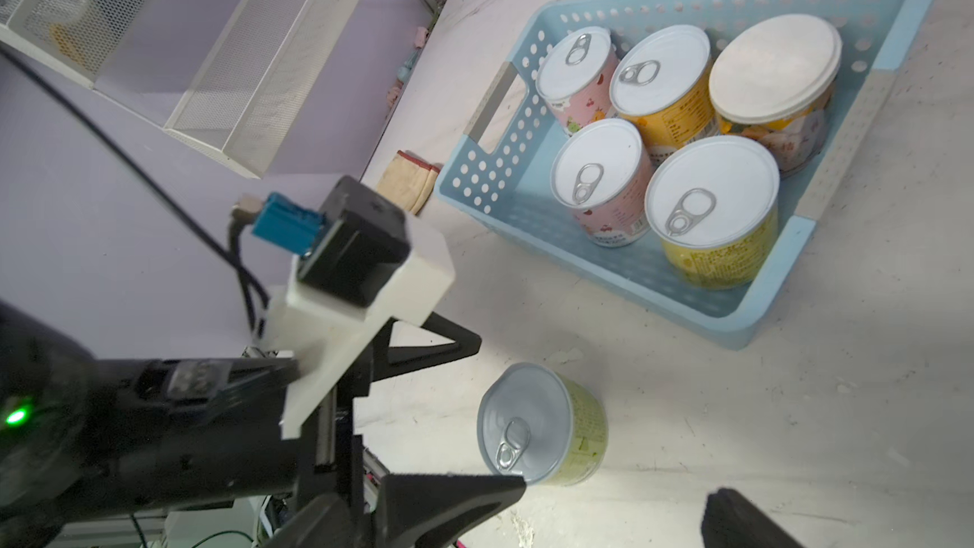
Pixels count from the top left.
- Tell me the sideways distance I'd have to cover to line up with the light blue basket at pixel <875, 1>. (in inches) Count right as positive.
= +7.8
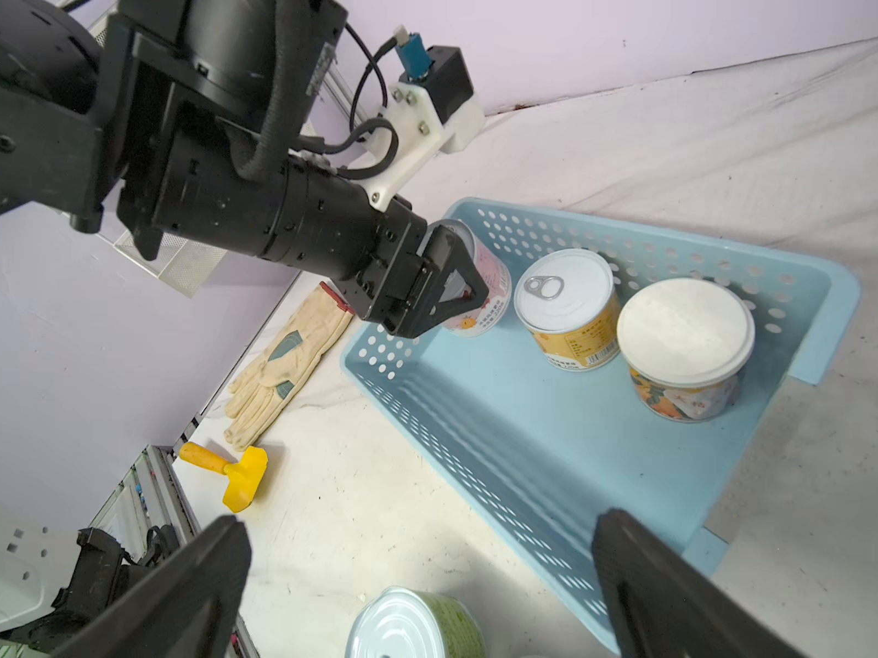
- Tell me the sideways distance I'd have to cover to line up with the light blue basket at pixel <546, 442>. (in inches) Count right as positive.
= +4.0
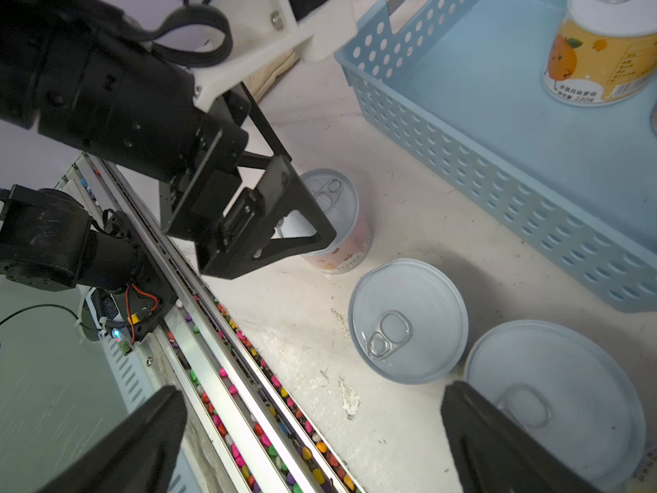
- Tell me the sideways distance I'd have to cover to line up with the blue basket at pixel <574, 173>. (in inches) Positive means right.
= +8.3
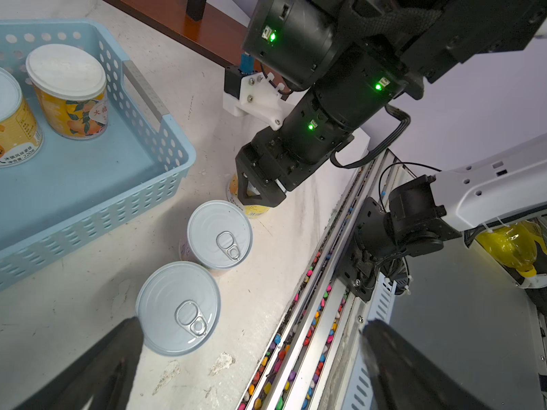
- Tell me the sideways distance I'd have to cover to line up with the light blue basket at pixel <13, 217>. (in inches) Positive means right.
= -9.6
